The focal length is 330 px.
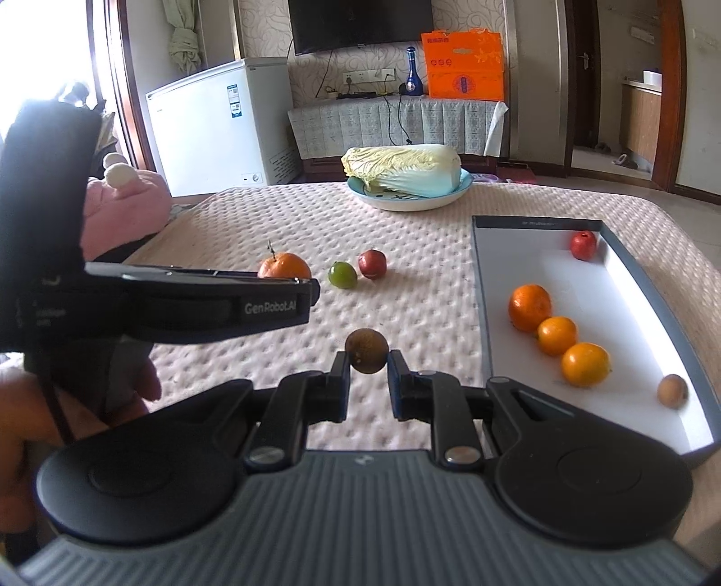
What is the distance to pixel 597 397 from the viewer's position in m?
0.192

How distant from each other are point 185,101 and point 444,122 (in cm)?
150.2

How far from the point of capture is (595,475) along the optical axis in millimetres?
42

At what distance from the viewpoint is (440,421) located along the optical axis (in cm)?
6.9

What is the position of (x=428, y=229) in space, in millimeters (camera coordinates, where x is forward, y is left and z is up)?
(438, -84, 64)

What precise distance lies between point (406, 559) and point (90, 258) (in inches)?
22.64

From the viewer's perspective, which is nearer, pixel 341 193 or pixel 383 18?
pixel 341 193

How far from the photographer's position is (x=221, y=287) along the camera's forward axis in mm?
104

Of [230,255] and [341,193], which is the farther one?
[341,193]

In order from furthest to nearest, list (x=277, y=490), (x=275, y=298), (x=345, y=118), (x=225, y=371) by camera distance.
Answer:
(x=345, y=118), (x=225, y=371), (x=275, y=298), (x=277, y=490)

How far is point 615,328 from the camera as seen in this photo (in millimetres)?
242

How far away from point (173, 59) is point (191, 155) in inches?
36.68

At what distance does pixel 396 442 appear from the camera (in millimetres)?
199

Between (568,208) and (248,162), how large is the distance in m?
1.735

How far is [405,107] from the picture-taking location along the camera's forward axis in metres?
1.594

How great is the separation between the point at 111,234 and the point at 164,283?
48.8 centimetres

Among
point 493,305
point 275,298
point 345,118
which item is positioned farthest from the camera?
point 345,118

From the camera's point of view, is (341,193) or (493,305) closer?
(493,305)

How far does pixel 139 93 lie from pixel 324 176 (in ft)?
4.839

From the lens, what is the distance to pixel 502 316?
0.916 feet

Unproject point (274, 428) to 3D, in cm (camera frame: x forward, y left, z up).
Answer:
(6.4, 1.9, -3.2)

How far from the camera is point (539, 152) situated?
6.130 feet

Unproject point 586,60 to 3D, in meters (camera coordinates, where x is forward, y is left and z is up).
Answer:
(2.200, -2.144, 2.106)
